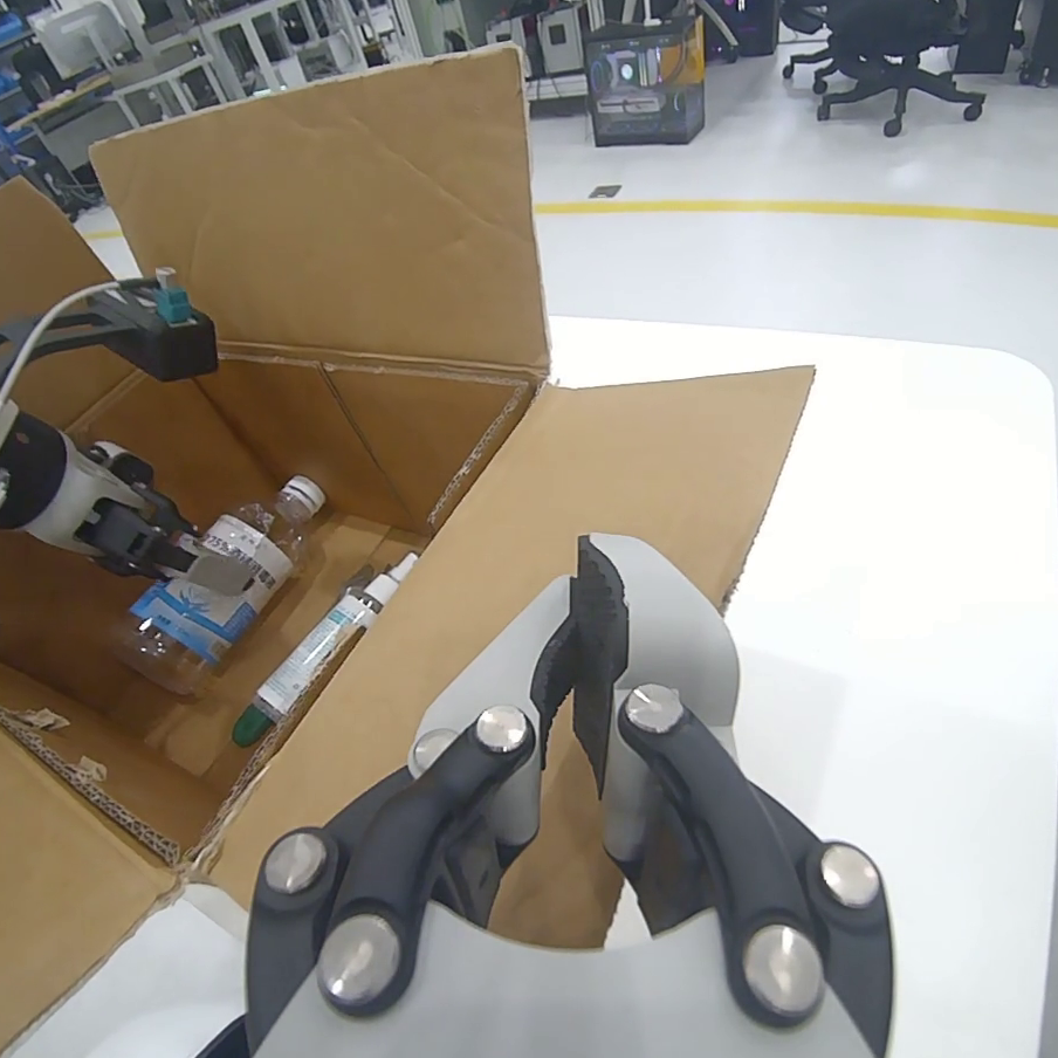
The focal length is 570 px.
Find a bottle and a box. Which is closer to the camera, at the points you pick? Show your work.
Bottle: at (180, 629), depth ≈ 37.0 cm
Box: at (644, 71), depth ≈ 231.9 cm
Compare the depths: 37.0 < 231.9
Closer: bottle
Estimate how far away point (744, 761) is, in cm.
31.1
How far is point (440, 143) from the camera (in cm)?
22.0
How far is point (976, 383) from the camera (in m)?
0.430
